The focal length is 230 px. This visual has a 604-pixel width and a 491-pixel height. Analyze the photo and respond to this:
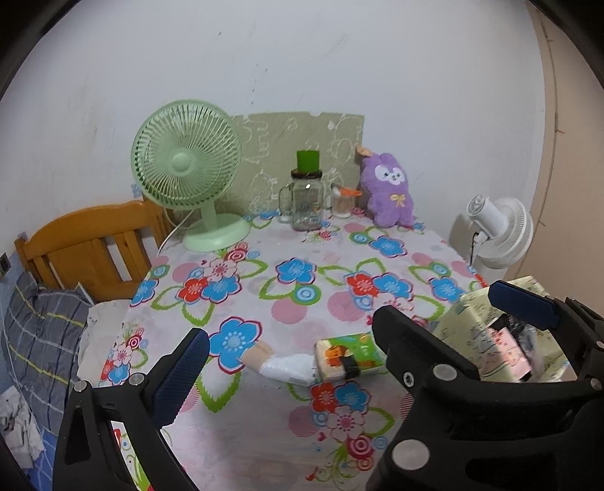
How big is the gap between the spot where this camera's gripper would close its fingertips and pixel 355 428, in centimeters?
16.4

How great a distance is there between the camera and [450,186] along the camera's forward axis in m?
0.701

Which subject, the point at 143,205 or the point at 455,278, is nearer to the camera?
the point at 455,278

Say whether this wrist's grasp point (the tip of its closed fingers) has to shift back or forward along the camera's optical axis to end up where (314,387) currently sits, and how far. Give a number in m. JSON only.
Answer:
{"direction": "forward", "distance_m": 0.111}

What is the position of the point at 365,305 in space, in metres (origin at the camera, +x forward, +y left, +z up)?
(0.350, -0.094, -0.064)

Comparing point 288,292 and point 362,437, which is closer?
point 362,437

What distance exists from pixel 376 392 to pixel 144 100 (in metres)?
0.798

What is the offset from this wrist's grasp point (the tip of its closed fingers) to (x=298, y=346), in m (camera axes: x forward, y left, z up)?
(0.161, 0.007, -0.073)

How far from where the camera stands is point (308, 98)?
0.496 meters

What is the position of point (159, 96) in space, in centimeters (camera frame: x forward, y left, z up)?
(40.1, 38.1, 44.2)

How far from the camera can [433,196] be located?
717 mm

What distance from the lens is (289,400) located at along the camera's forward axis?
9.00 inches

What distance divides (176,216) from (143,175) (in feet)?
0.935

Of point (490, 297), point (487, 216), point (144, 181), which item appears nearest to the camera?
point (490, 297)

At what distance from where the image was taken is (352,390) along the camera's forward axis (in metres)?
0.237

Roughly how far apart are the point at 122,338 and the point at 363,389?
366 mm

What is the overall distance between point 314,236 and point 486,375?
442mm

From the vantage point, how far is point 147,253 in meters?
0.640

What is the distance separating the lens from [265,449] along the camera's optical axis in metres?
0.178

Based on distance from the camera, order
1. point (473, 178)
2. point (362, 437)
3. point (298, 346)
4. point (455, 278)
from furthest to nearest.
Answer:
point (473, 178)
point (455, 278)
point (298, 346)
point (362, 437)

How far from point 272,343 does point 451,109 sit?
2.810 feet

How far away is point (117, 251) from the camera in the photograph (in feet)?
1.972

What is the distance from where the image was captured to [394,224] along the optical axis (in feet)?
1.880

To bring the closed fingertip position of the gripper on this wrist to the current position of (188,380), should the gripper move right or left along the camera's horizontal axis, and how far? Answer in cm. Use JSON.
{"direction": "left", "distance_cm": 5.0}

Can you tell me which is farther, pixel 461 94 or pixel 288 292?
pixel 461 94

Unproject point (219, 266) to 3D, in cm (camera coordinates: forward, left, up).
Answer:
(44.1, 17.0, -0.6)

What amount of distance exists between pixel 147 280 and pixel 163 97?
475mm
